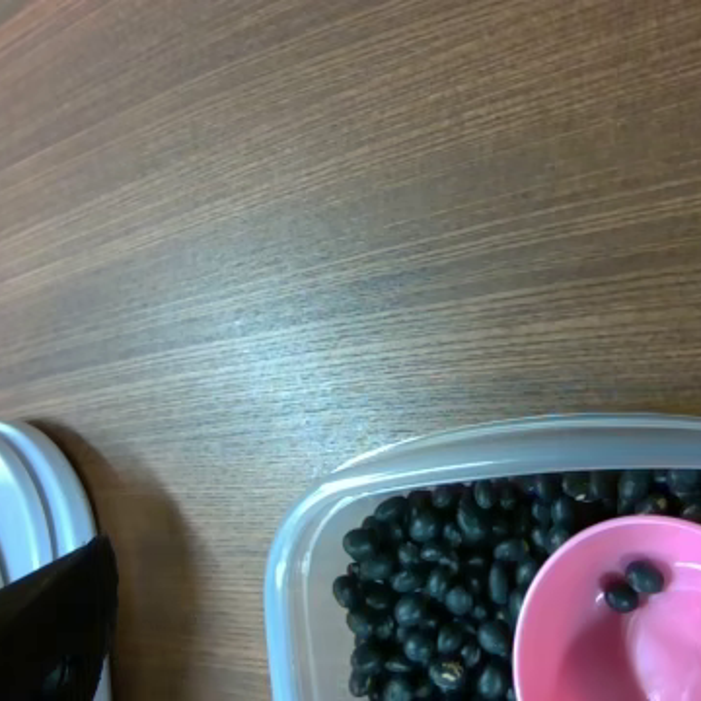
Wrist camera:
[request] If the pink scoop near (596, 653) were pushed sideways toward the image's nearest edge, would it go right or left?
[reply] right
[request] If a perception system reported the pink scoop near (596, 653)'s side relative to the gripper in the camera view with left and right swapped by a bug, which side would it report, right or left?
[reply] left
